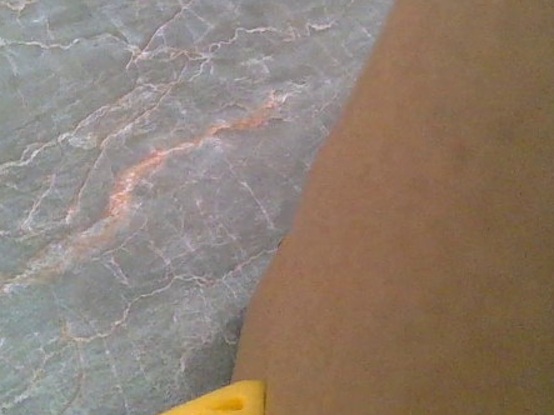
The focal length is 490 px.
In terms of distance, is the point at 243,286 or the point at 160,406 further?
the point at 243,286

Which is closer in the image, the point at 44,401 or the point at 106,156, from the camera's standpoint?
the point at 44,401

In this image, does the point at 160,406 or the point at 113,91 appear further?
the point at 113,91

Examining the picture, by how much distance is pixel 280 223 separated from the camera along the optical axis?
0.19 m

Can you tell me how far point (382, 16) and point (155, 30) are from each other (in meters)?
0.11

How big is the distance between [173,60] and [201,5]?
35 millimetres

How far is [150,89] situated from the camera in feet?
0.65

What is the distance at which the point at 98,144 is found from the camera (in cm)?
18.2

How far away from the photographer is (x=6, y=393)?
0.14m

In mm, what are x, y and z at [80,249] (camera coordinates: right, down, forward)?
(-67, 14, 165)

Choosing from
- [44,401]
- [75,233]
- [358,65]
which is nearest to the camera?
[44,401]

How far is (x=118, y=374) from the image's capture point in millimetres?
152

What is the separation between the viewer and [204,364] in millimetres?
159

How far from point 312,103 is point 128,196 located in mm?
88

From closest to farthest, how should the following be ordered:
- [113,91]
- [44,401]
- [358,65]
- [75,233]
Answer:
[44,401], [75,233], [113,91], [358,65]

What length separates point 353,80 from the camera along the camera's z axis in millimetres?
224

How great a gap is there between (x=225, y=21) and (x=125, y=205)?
0.329 ft

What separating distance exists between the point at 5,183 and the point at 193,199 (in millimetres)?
65

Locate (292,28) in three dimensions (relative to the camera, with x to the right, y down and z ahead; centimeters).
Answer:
(0.7, -8.4, 22.9)

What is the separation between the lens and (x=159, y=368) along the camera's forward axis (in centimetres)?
15.6

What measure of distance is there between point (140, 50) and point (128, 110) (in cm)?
3.1

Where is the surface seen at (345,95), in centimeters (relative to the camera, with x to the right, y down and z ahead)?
(3.0, -5.0, 22.0)

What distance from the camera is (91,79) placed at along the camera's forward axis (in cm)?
19.3
